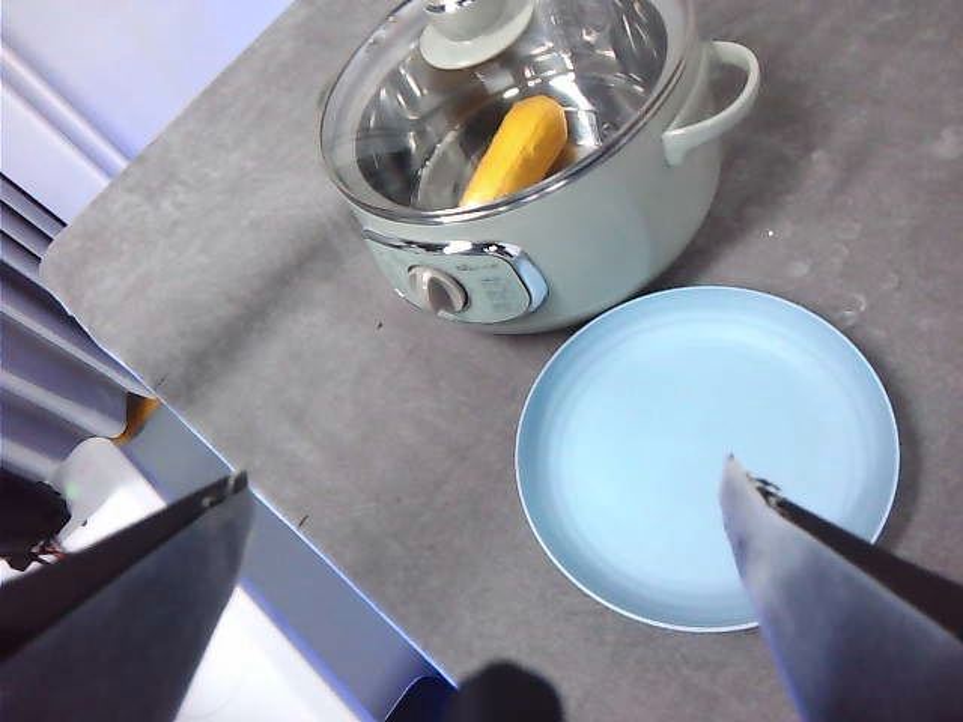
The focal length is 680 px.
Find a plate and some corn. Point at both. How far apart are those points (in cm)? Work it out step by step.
Plate: pixel (683, 379), depth: about 41.2 cm
Corn: pixel (530, 139), depth: about 45.6 cm
Offset in the image plane: about 18.4 cm
Depth offset = 45.6 - 41.2 = 4.4 cm
Total distance = sqrt(offset in the image plane^2 + depth offset^2) = sqrt(18.4^2 + 4.4^2) = 18.9 cm
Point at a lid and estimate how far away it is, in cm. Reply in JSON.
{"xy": [410, 124], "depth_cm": 49.7}
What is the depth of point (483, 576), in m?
0.40
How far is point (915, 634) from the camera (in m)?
0.08
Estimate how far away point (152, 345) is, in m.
0.61
